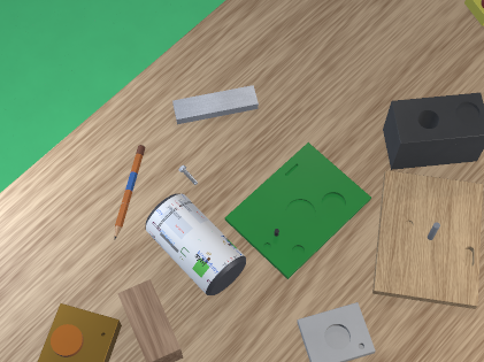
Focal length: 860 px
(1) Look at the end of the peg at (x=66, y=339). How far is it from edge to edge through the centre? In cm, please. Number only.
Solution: 3.7
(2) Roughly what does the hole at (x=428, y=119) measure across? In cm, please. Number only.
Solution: 2.7
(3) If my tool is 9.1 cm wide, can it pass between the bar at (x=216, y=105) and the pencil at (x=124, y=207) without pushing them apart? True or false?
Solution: false
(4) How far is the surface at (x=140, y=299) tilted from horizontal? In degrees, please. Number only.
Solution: 0
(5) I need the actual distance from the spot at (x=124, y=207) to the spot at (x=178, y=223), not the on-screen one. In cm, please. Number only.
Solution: 10.4
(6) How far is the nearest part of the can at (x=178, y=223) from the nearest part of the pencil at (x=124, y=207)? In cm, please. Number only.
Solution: 3.9
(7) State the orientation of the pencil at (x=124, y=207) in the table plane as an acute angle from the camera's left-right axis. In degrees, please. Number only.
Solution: 78
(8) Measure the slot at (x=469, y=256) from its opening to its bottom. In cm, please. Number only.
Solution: 1.0
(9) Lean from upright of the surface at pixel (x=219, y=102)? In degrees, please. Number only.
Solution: 90
